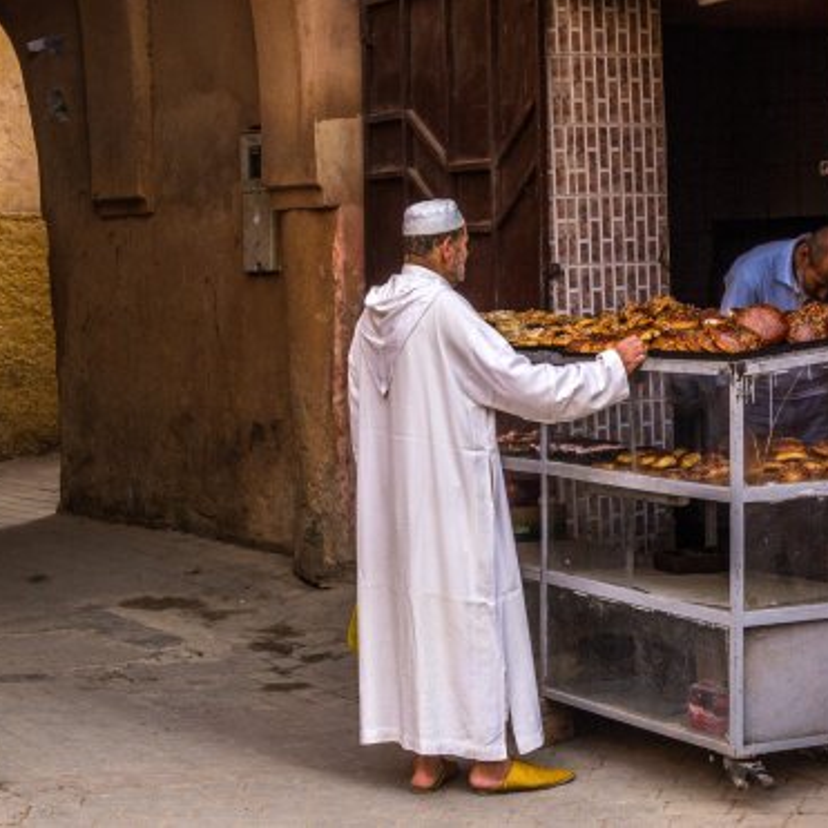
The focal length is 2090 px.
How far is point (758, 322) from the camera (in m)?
6.035
